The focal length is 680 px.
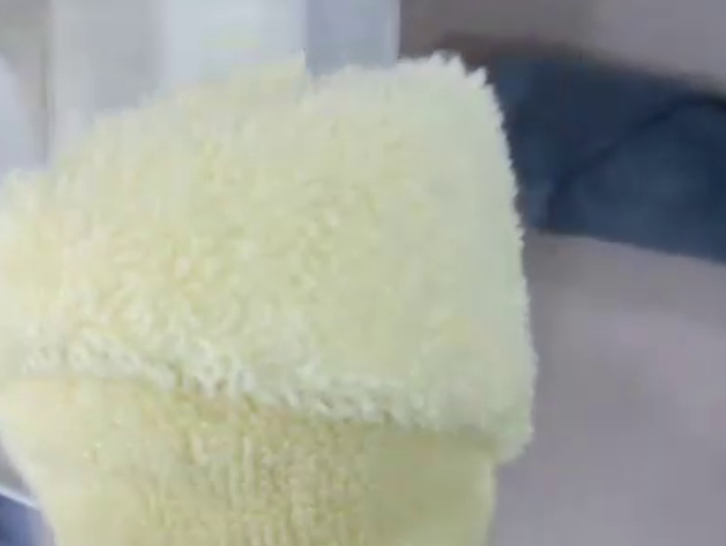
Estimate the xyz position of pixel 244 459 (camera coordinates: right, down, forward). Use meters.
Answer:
(-0.013, 0.021, 0.074)

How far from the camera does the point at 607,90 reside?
9.85 inches

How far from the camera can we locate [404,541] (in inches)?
3.27

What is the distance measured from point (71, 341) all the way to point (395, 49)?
0.938ft

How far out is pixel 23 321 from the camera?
7.0 centimetres

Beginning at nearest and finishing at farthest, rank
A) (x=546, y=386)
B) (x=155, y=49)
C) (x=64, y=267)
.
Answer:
(x=64, y=267), (x=155, y=49), (x=546, y=386)

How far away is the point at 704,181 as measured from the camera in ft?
0.811

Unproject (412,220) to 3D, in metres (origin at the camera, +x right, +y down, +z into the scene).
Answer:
(0.006, -0.006, 0.078)

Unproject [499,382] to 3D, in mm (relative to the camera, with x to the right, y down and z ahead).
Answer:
(17, 13, 82)

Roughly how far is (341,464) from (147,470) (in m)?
0.023

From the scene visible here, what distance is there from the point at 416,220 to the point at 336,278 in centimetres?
1.2

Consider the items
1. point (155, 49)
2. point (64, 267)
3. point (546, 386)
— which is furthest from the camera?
point (546, 386)

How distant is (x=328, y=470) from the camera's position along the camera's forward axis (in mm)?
77

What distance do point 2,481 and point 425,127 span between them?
0.342 m

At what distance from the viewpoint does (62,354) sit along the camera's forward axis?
7.0cm

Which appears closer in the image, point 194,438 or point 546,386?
point 194,438

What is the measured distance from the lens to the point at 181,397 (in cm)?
7.1

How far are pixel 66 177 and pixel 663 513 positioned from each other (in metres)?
0.402

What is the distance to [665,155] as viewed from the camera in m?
0.249

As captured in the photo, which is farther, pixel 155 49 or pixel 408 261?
pixel 155 49

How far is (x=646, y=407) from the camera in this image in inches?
13.95

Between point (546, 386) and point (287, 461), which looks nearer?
point (287, 461)

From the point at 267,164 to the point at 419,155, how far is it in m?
0.018
